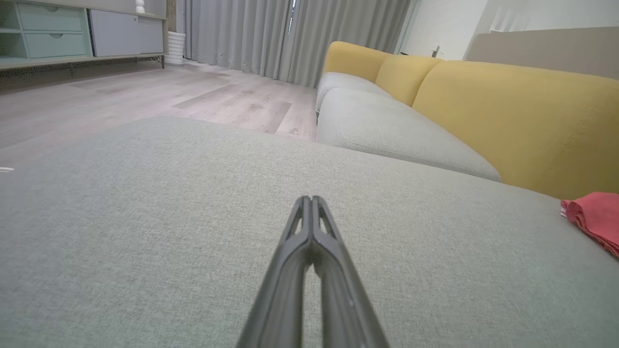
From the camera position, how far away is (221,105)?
1807mm

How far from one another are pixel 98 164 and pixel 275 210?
21.7 centimetres

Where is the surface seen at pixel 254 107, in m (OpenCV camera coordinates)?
(-0.450, -0.630, 1.939)

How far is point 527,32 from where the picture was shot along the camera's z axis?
1.12 metres

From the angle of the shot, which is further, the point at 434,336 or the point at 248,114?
the point at 248,114

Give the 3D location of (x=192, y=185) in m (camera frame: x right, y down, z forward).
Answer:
(-0.129, 0.001, 0.259)

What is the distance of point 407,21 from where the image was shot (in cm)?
289.9

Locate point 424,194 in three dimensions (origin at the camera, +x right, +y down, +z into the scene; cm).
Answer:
(17.0, 1.6, 34.7)

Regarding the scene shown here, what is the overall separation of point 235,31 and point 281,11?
0.69 meters

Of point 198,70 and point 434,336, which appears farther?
point 198,70

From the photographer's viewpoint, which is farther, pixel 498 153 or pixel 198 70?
pixel 198 70

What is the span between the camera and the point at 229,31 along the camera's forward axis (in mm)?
3219

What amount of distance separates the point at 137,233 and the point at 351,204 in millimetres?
216

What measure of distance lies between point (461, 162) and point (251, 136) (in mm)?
611

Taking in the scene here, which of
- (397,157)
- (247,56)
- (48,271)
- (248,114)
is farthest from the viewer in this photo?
(247,56)

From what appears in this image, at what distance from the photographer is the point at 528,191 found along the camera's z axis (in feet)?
1.67

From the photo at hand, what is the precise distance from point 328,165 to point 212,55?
379.3 centimetres

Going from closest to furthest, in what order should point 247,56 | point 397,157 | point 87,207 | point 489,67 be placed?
1. point 87,207
2. point 397,157
3. point 489,67
4. point 247,56

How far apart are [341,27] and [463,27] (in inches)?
73.63

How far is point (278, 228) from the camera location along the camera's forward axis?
229 mm

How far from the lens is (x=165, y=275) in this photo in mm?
168

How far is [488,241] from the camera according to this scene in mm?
280

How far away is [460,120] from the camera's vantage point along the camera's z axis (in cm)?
104.8
